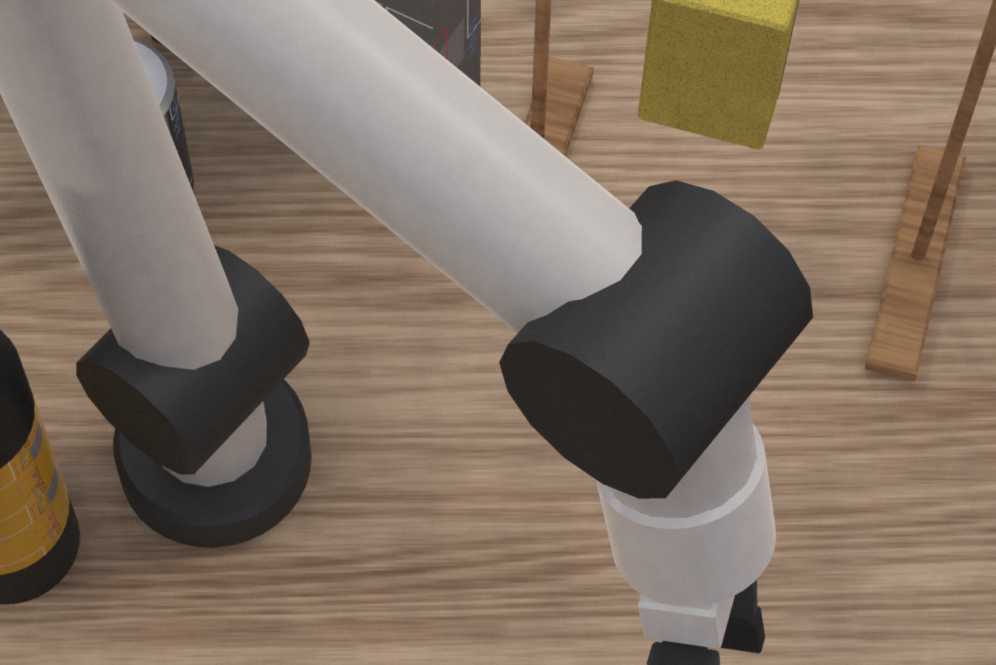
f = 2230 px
[INFO] depth order the spot at (296, 371) vs the spot at (451, 126) - farther: the spot at (296, 371)
[INFO] estimated depth of the spot at (4, 110): 1.39 m
[INFO] which nearer the spot at (931, 149) or the spot at (581, 208): the spot at (581, 208)
[INFO] depth of the spot at (468, 72): 1.34 m
[INFO] depth to the spot at (924, 272): 1.33 m
[INFO] straight-line distance the spot at (296, 371) to the spot at (931, 149): 0.41 m
[INFO] measured distance the spot at (581, 208) to the spot at (924, 272): 0.55 m
